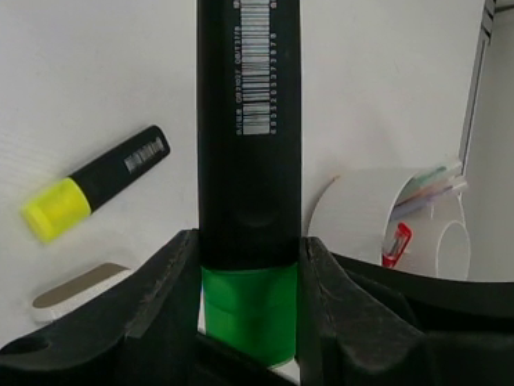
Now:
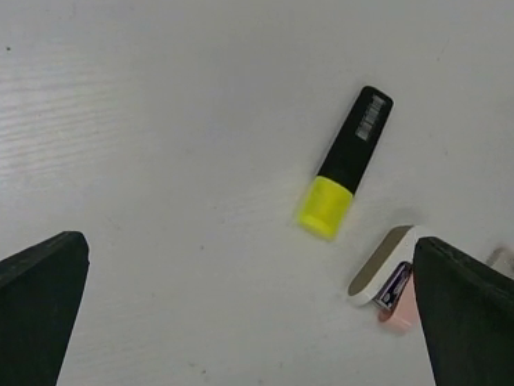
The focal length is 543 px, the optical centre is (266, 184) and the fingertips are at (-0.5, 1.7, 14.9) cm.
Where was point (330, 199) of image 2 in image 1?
[68, 205]
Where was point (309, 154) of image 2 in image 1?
[71, 154]
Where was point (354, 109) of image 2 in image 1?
[134, 139]
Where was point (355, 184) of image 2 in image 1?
[98, 204]
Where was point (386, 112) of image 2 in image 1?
[159, 157]
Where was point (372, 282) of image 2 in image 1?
[62, 304]
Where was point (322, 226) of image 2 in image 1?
[46, 225]
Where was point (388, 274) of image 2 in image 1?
[81, 303]
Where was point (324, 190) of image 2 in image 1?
[66, 193]
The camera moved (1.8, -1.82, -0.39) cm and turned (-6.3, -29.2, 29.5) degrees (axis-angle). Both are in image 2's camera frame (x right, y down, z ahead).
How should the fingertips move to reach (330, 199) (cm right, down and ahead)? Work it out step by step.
In image 1: (68, 205)
Lens distortion: small
Corrected for the turn = (68, 205) rotated by (6.3, 29.2, -29.5) degrees = (361, 168)
Shift in x = 361 - 330 = 31 px
Pixels from centre = 361 - 266 = 95 px
Depth = (focal length * move right - pixels from centre * move ahead) / shift = (543 * 1.8 - 95 * (-0.39)) / 31 = (977.4 - (-37.05)) / 31 = 1014.45 / 31 = 32.7 cm
Right of the camera = (x - centre x) * depth / focal length = (330 - 266) * 32.7 / 543 = 3.9 cm
Down from the camera = (y - centre y) * depth / focal length = (199 - 184) * 32.7 / 543 = 0.9 cm
From the fingertips = (right, down, depth) - fingertips = (3.9, 0.9, 32.7) - (-0.5, 1.7, 14.9) = (4.4, -0.8, 17.8) cm
Would the fingertips close on that exact spot? no
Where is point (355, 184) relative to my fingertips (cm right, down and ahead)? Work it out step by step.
In image 1: (98, 204)
Lens distortion: small
Corrected for the turn = (98, 204) rotated by (6.3, 29.2, -29.5) degrees = (385, 154)
Shift in x = 385 - 355 = 30 px
Pixels from centre = 385 - 266 = 119 px
Depth = (focal length * move right - pixels from centre * move ahead) / shift = (543 * 1.8 - 119 * (-0.39)) / 30 = (977.4 - (-46.41)) / 30 = 1023.81 / 30 = 34.1 cm
Right of the camera = (x - centre x) * depth / focal length = (355 - 266) * 34.1 / 543 = 5.6 cm
Down from the camera = (y - centre y) * depth / focal length = (184 - 184) * 34.1 / 543 = 0.0 cm
From the fingertips = (right, down, depth) - fingertips = (5.6, 0.0, 34.1) - (-0.5, 1.7, 14.9) = (6.1, -1.7, 19.2) cm
Would the fingertips close on that exact spot? no
